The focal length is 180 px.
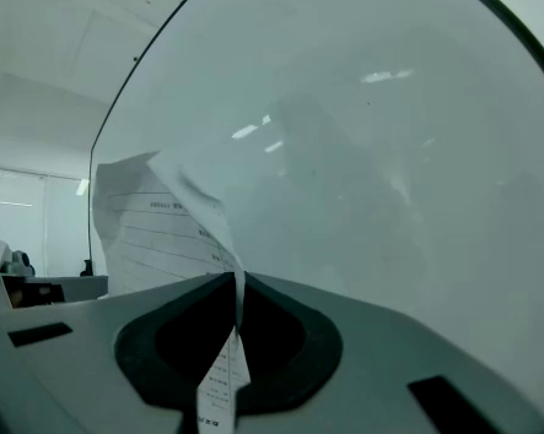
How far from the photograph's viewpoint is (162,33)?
0.24 meters

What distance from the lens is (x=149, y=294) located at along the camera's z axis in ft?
0.25

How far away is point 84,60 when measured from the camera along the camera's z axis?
3.725ft

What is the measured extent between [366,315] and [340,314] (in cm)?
1.1

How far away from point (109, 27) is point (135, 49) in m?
0.48

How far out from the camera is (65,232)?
1.65 meters

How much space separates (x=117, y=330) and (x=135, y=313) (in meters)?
0.01

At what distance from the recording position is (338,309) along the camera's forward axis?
0.259 feet

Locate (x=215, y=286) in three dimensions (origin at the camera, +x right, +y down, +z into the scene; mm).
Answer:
(-28, 37, 94)

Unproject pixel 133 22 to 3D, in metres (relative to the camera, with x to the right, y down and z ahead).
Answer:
(-1.439, -2.100, 0.963)

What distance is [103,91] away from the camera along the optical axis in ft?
5.89

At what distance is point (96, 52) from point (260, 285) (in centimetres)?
327.1

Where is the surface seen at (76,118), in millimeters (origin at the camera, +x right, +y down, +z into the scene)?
(-3169, -1510, 1715)

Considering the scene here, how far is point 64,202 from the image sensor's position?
1.65 meters

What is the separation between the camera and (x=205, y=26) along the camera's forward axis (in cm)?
16.5

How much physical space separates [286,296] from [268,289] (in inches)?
0.40

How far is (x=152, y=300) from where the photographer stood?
72mm
